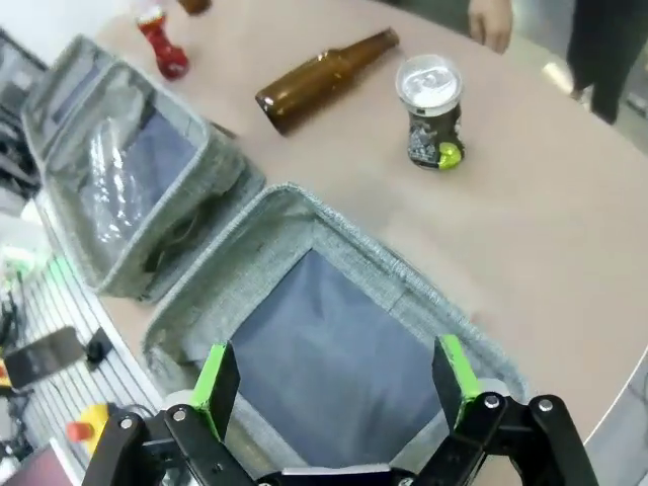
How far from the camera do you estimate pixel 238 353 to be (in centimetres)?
36.2

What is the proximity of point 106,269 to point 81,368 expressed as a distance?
388 millimetres

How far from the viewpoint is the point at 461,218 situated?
1.162ft

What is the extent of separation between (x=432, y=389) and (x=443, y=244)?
14.0cm

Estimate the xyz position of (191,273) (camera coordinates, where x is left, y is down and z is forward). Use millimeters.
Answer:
(118, 20, 311)

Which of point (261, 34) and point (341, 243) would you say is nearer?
point (341, 243)

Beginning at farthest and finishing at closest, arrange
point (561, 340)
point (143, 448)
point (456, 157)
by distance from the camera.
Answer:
point (456, 157) → point (561, 340) → point (143, 448)

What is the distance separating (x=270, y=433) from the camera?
1.085ft

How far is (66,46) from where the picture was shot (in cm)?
121.7

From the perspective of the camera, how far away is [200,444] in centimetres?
8.0

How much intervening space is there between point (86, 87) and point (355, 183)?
64.0 cm

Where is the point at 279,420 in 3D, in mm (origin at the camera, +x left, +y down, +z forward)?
(45, 167, 334)

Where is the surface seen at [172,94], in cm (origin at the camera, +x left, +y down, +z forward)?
(16.5, -16.9, 34.9)

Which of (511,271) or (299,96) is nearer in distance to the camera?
(511,271)

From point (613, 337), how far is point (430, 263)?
0.211 metres

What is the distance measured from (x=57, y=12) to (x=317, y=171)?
1.704m

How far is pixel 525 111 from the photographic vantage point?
36.5cm

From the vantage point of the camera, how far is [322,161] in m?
0.411

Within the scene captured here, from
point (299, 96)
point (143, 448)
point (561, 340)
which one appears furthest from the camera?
point (299, 96)

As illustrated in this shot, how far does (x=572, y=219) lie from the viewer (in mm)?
322

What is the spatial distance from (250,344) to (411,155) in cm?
25.8

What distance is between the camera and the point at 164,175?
17.83 inches

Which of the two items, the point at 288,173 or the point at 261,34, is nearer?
the point at 288,173
